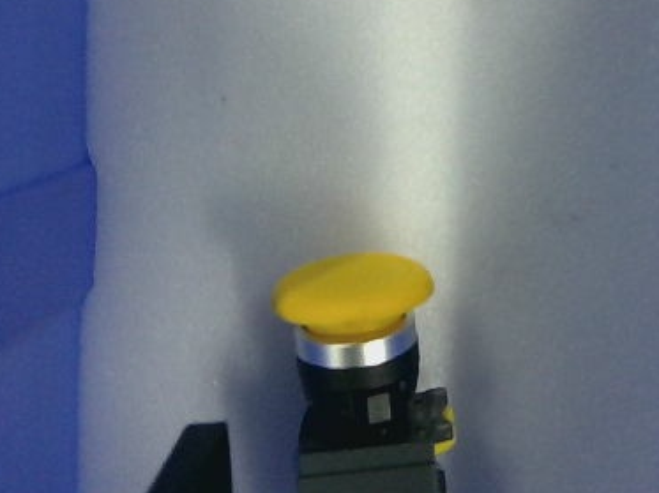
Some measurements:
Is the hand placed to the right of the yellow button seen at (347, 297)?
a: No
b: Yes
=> b
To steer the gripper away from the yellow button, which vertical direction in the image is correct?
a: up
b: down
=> b
